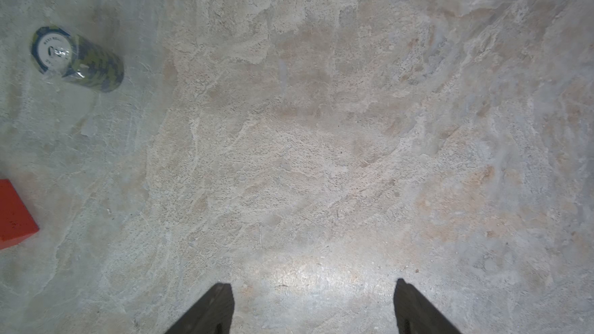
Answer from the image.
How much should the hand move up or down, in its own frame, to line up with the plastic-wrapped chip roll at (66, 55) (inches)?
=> 3.1 inches up
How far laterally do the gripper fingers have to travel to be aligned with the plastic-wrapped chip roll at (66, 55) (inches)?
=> 7.6 inches left
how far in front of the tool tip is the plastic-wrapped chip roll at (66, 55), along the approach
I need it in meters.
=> 0.130 meters
